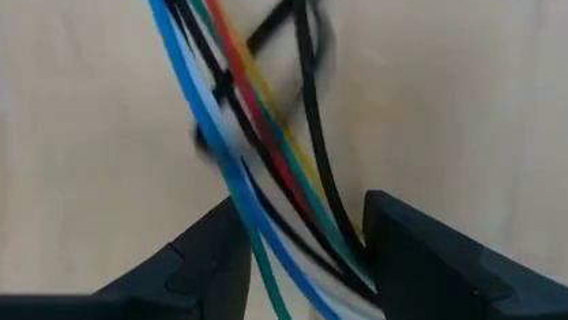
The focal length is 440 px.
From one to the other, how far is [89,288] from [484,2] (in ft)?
0.519

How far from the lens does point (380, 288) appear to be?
9.4cm

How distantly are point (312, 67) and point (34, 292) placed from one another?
0.406 feet

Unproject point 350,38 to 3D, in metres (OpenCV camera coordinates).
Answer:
(0.020, -0.038, 0.136)

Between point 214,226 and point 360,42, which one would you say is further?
point 360,42

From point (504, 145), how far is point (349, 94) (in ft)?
0.164

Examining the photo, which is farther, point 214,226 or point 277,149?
point 277,149

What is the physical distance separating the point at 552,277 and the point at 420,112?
0.066 meters

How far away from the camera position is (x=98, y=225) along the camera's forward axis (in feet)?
0.484

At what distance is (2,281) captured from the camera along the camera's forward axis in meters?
0.153

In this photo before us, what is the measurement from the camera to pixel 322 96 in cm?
13.8

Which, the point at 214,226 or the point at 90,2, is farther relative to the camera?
the point at 90,2

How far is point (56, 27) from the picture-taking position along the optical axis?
0.137 metres

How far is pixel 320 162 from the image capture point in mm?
141

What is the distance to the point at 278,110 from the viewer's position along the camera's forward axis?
5.44 inches

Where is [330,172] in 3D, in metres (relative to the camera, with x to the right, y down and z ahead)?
(0.014, 0.004, 0.140)

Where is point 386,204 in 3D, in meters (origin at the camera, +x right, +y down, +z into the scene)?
(0.021, 0.009, 0.094)

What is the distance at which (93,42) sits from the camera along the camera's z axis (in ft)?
0.451

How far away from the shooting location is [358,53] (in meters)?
0.137

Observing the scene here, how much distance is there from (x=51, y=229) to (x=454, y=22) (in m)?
0.149

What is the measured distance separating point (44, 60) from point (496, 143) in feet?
0.484
